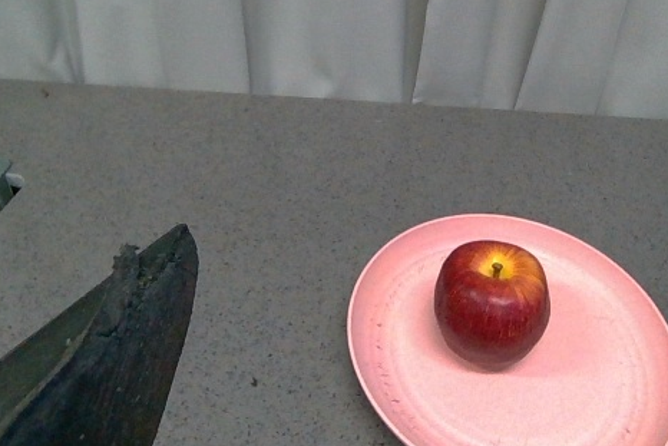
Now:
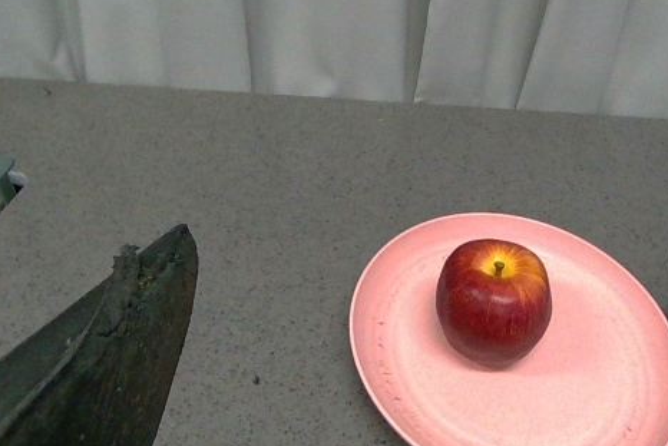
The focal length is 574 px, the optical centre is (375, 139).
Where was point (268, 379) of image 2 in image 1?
[266, 381]
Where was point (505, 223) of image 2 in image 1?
[503, 224]
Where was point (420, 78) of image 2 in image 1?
[419, 79]
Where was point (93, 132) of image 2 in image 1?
[91, 134]
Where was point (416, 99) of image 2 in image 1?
[414, 100]
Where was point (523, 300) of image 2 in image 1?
[521, 301]
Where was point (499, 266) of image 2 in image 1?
[497, 267]
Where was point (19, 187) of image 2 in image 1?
[16, 188]
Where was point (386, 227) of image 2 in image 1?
[384, 228]
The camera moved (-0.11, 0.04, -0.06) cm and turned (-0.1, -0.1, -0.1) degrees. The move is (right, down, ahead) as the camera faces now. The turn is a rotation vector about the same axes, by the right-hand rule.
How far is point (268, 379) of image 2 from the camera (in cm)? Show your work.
Match in image 1: (266, 381)
Lens distortion: small
Without the rotation = (266, 381) rotated by (0.1, 0.1, 0.1) degrees = (267, 380)
Parallax in x = 267 − 268 = -1 px, too small to triangulate
Estimated depth ≈ 38.5 cm
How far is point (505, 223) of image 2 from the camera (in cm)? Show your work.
Match in image 1: (503, 224)
Lens distortion: small
Without the rotation = (503, 224) rotated by (0.1, 0.1, 0.1) degrees = (504, 223)
Parallax in x = 504 − 505 = -1 px, too small to triangulate
Estimated depth ≈ 48.9 cm
